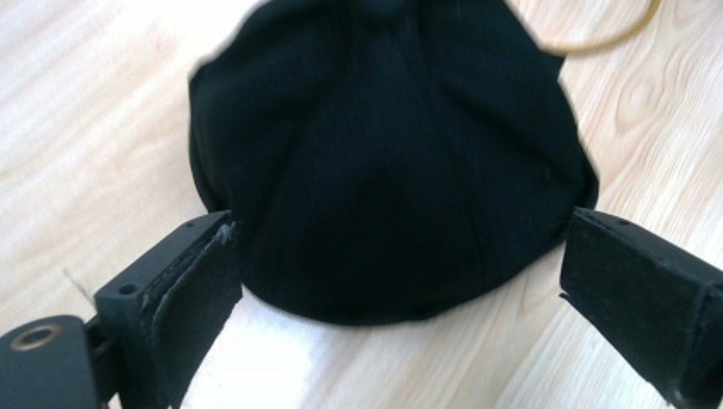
The depth of the spot at pixel (452, 270) is 0.16 m.
The black cap located at (387, 154) has a depth from the camera of 0.14 m.
Of the spot at pixel (253, 338) and the spot at pixel (162, 355), nearest the camera position is the spot at pixel (162, 355).
In this image, the depth of the spot at pixel (34, 217) is roughly 0.22 m.
Along the camera's viewing axis, the spot at pixel (248, 297) is 0.20 m out.
The camera sees the spot at pixel (393, 276) at a depth of 0.16 m.
